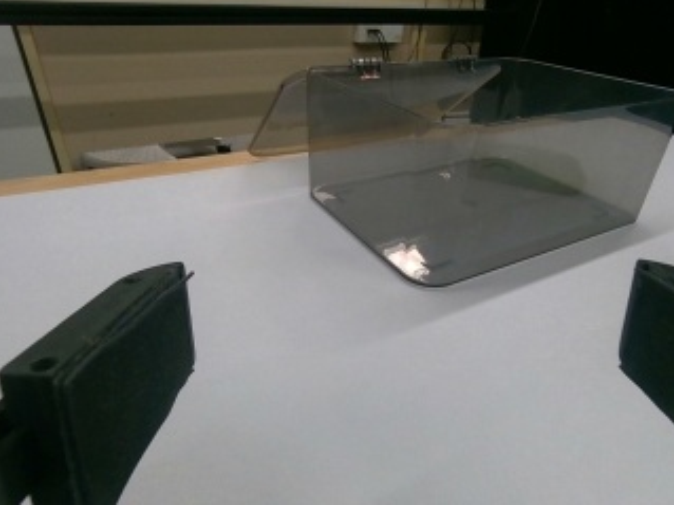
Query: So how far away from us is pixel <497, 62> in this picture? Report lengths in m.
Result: 0.42 m.
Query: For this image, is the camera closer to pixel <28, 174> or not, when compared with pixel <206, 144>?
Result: Yes.
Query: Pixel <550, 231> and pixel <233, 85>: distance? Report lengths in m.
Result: 1.28 m.
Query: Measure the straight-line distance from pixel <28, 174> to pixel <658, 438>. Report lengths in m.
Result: 1.43 m.
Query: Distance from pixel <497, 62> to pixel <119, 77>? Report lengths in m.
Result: 1.13 m.
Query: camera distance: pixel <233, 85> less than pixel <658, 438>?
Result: No.
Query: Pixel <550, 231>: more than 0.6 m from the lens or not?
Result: No.
